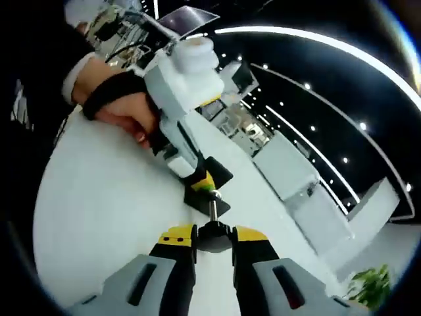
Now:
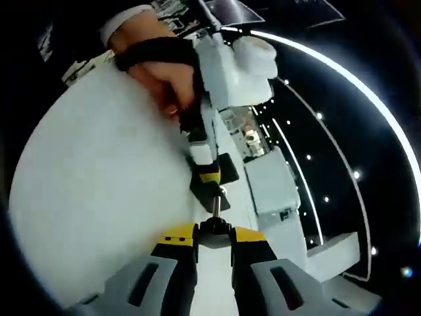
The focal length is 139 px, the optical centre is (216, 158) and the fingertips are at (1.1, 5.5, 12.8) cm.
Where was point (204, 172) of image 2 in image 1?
[194, 182]
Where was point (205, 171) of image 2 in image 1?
[195, 181]
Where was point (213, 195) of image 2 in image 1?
[208, 200]
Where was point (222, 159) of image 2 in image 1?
[208, 164]
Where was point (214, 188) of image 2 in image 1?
[206, 194]
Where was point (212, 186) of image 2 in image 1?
[203, 193]
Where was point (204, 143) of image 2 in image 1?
[177, 156]
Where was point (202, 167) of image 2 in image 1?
[189, 178]
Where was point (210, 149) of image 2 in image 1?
[186, 159]
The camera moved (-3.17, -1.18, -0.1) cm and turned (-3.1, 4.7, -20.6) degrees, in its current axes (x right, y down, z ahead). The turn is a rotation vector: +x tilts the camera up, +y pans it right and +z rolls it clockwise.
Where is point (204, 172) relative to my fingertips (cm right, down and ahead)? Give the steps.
Same point in image 1: (194, 182)
Lens distortion: small
Corrected for the turn = (194, 182) rotated by (3.1, -4.7, 20.6) degrees = (177, 163)
Disparity in x = 177 - 204 = -27 px
Pixels from centre = 177 - 216 = -39 px
Depth = (focal length * move right - pixels from centre * move ahead) / disparity = (139 * (-3.17) - (-39) * (-0.1)) / (-27) = (-440.63 - 3.9) / (-27) = -444.53 / (-27) = 16.5 cm
Right of the camera = (x - centre x) * depth / focal length = (204 - 216) * 16.5 / 139 = -1.4 cm
Down from the camera = (y - centre y) * depth / focal length = (172 - 158) * 16.5 / 139 = 1.7 cm
From the fingertips = (right, down, depth) - fingertips = (-1.4, 1.7, 16.5) - (1.1, 5.5, 12.8) = (-2.5, -3.8, 3.7) cm
Between the fingers? no
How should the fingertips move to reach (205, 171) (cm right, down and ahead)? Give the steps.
Same point in image 1: (195, 181)
Lens distortion: small
Corrected for the turn = (195, 181) rotated by (3.1, -4.7, 20.6) degrees = (178, 163)
Disparity in x = 178 - 205 = -27 px
Pixels from centre = 178 - 216 = -38 px
Depth = (focal length * move right - pixels from centre * move ahead) / disparity = (139 * (-3.17) - (-38) * (-0.1)) / (-27) = (-440.63 - 3.8) / (-27) = -444.43 / (-27) = 16.5 cm
Right of the camera = (x - centre x) * depth / focal length = (205 - 216) * 16.5 / 139 = -1.3 cm
Down from the camera = (y - centre y) * depth / focal length = (171 - 158) * 16.5 / 139 = 1.5 cm
From the fingertips = (right, down, depth) - fingertips = (-1.3, 1.5, 16.5) - (1.1, 5.5, 12.8) = (-2.4, -4.0, 3.7) cm
Between the fingers? no
